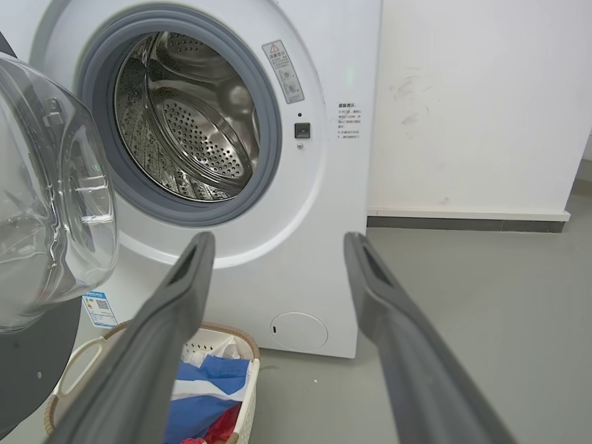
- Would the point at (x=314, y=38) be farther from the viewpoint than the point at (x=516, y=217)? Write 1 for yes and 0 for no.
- 0
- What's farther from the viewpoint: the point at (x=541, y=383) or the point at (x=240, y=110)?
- the point at (x=240, y=110)
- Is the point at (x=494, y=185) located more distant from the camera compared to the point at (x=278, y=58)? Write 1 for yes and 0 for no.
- 1
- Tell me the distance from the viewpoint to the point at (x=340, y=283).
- 573mm
